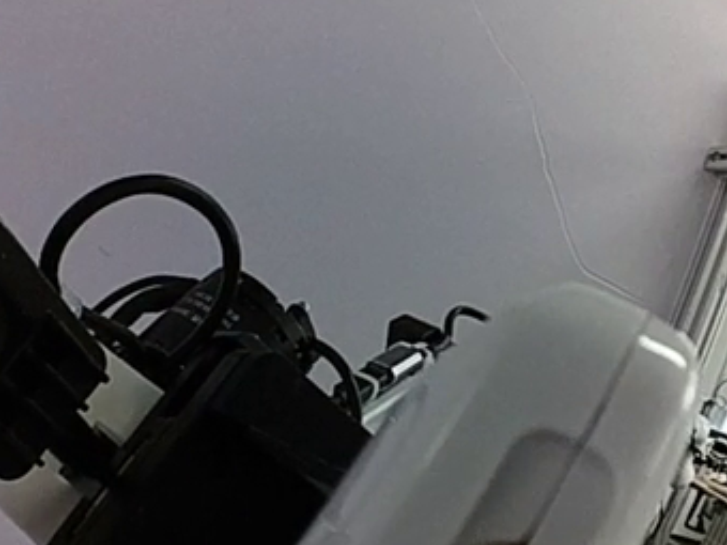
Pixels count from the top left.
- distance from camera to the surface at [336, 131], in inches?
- The surface at [336, 131] sits about 28.1 inches away.
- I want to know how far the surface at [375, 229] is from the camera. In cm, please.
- The surface at [375, 229] sits about 73.0 centimetres away.
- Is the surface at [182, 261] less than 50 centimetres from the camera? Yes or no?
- No.
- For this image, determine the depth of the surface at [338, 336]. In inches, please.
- It's 28.9 inches away.
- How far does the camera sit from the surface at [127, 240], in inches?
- Its depth is about 27.1 inches.
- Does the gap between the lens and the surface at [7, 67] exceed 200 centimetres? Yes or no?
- No.
